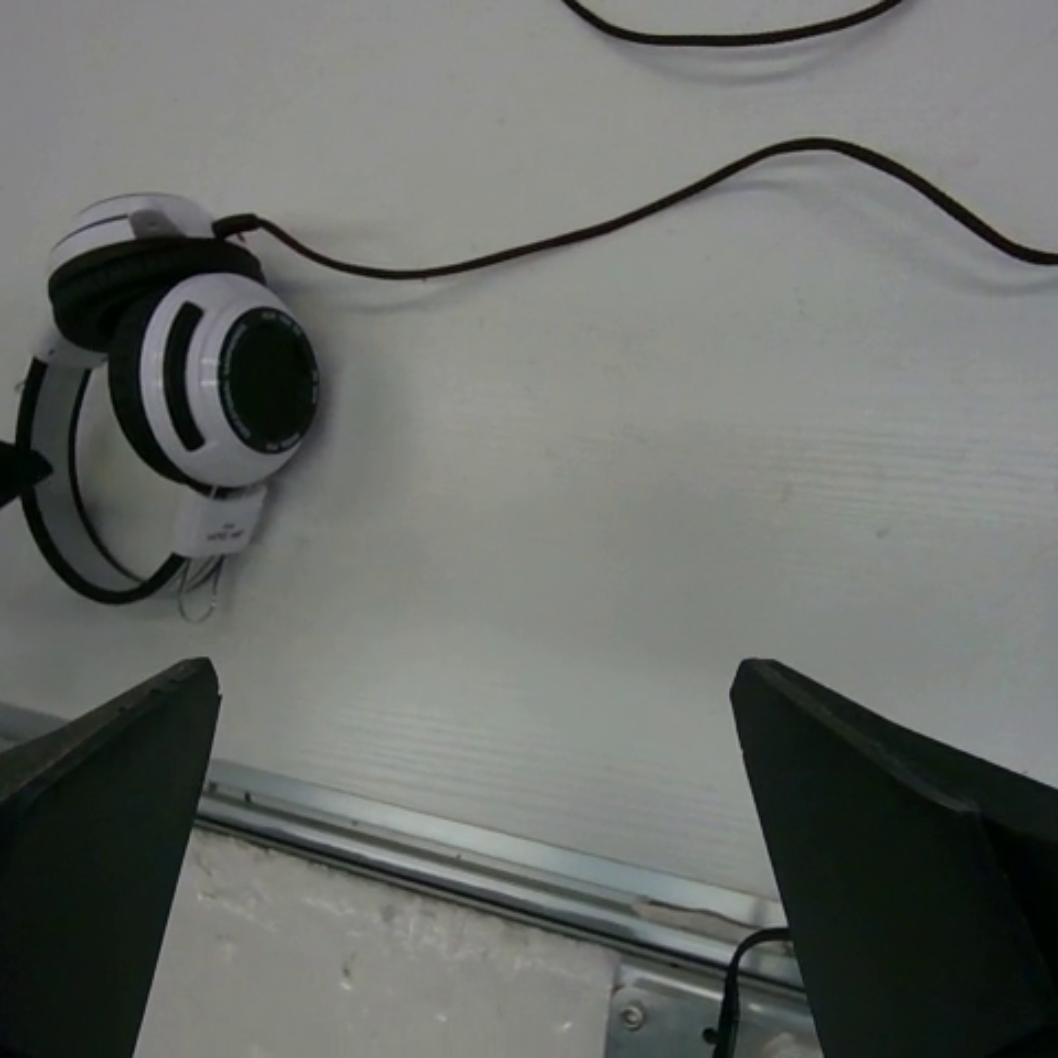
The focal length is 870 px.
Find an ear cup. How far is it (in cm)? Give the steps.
Pixel: (98, 285)
Edges: (56, 318), (233, 243)
Size in pixels = √((233 - 56)² + (318 - 243)²) = 192 px
Real size ≈ 8.8 cm
Depth = focal length × real size / size in pixels = 870 × 8.8 / 192 = 39.9 cm
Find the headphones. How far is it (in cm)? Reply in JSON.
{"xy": [159, 303], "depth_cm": 36.6}
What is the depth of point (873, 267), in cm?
34.5
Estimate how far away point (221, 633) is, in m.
0.451
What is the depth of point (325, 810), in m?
0.415
